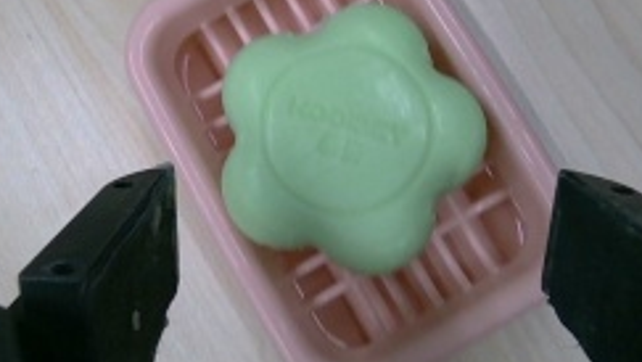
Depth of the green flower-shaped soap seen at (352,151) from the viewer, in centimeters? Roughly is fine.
Maybe 13cm.
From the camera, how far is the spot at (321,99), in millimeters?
It's about 131mm away.
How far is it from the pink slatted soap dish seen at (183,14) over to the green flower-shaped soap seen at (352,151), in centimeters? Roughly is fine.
It's about 7cm.
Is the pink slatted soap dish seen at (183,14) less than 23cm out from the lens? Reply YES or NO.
YES.
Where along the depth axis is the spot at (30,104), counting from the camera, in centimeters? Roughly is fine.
19cm.
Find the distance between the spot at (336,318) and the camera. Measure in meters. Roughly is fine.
The camera is 0.16m from the spot at (336,318).
